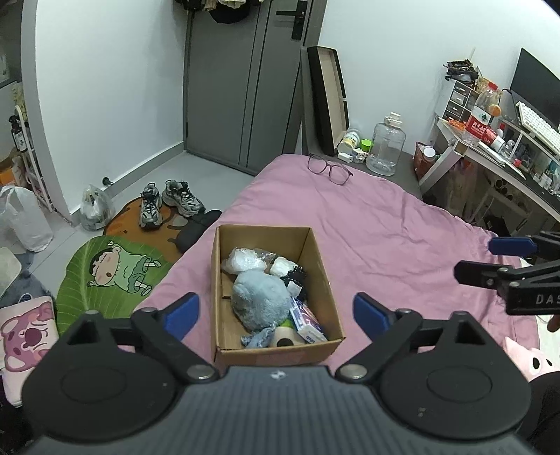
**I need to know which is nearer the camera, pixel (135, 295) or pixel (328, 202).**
Pixel (328, 202)

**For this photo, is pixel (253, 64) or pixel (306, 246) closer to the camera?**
Pixel (306, 246)

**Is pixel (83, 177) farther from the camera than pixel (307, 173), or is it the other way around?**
Pixel (83, 177)

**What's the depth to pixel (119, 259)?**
95.1 cm

